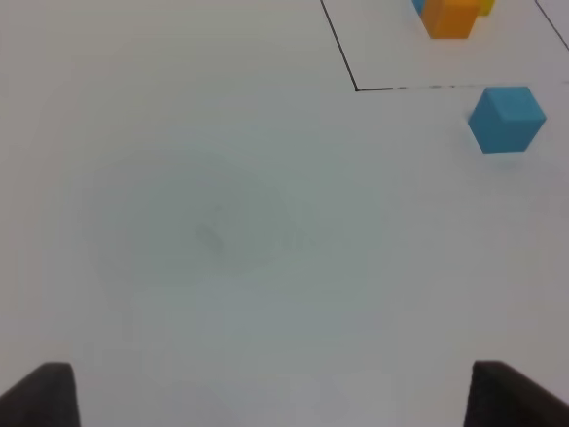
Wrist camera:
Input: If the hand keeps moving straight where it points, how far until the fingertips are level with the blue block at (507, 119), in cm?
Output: About 36.6cm
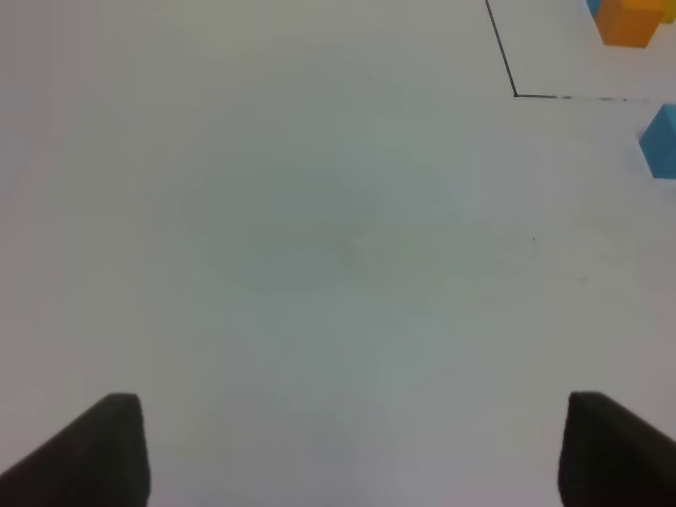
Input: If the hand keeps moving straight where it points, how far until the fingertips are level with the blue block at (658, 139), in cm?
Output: About 36.9cm
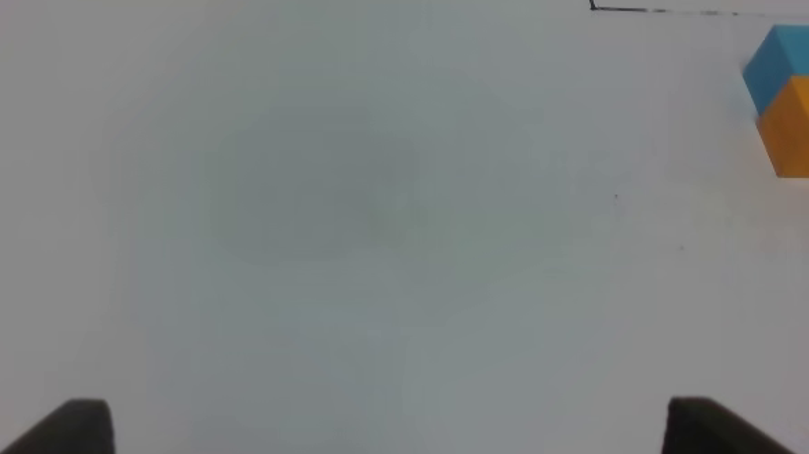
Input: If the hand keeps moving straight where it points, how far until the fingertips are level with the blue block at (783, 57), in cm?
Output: About 36.8cm
